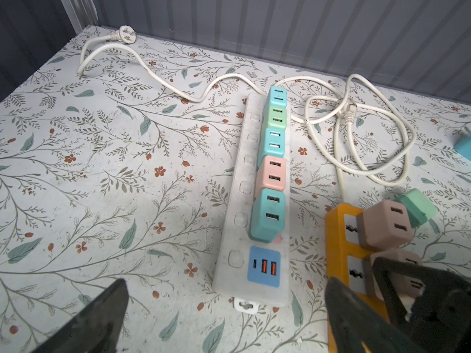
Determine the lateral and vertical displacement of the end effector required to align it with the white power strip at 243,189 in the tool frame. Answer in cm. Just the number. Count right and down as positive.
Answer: (2.4, 4.1)
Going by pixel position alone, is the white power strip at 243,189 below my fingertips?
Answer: no
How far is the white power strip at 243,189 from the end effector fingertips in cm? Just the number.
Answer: 16.4
